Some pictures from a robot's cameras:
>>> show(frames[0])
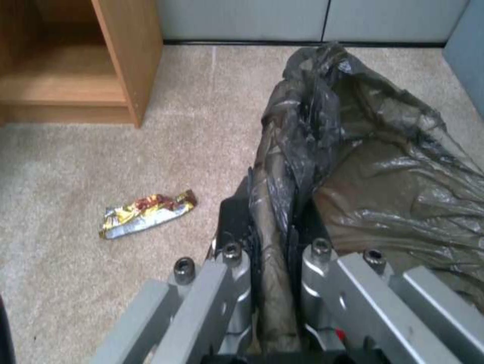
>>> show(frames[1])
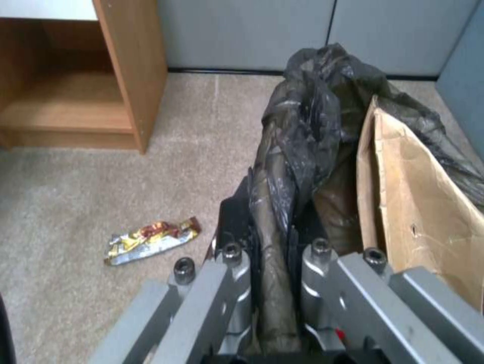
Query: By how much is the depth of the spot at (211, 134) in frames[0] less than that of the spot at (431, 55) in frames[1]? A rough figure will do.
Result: 13 centimetres
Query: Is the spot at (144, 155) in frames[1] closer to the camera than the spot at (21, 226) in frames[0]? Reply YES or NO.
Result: NO
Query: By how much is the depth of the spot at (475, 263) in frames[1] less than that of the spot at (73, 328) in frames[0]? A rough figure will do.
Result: 31 centimetres
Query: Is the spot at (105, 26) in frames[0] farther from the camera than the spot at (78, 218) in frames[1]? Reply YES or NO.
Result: NO
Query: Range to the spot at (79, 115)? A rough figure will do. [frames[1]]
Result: 66 centimetres
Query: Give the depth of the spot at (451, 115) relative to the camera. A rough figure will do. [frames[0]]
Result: 66 centimetres
